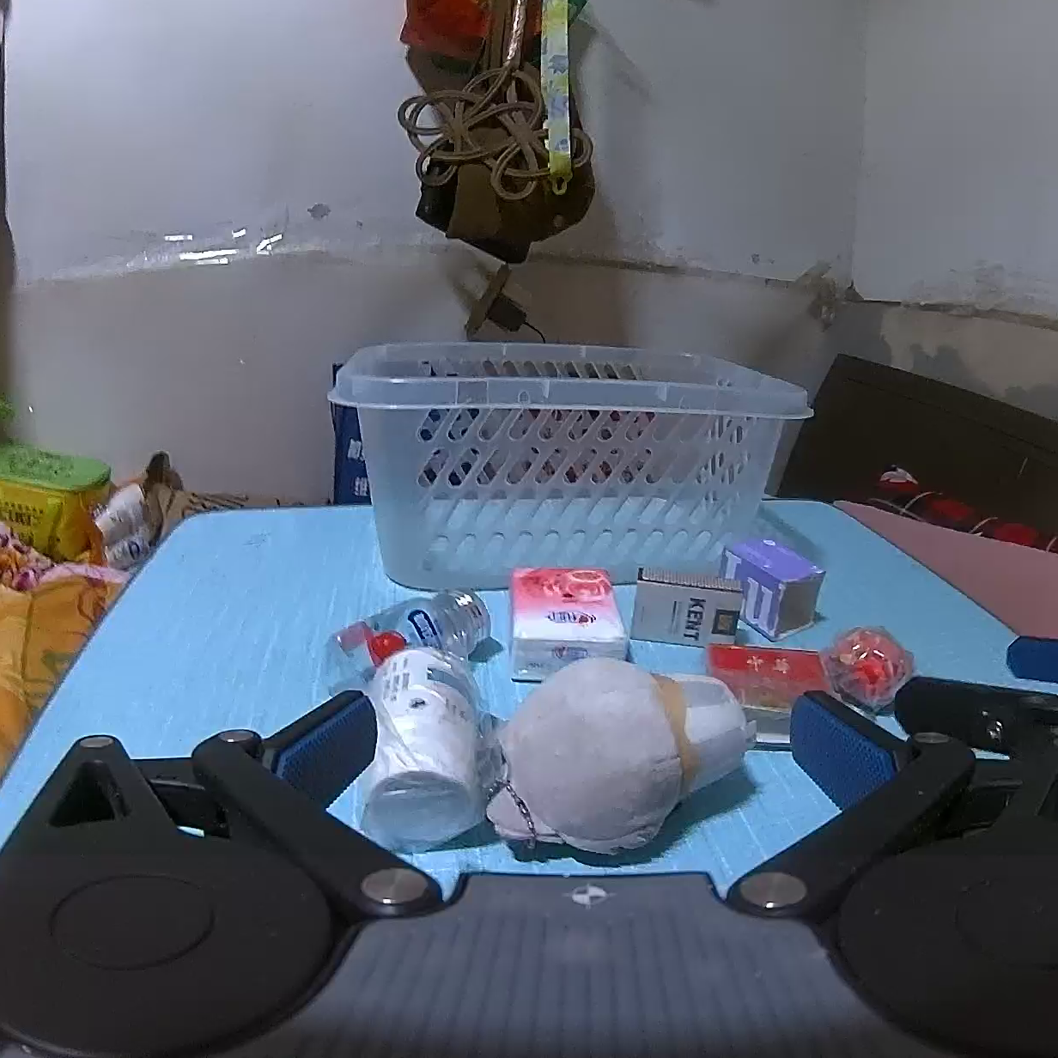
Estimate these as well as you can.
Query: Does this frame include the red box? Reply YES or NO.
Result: YES
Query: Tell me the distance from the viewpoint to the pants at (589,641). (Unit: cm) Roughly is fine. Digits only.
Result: No pants in this image
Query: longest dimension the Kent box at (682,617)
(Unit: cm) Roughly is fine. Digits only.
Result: 6
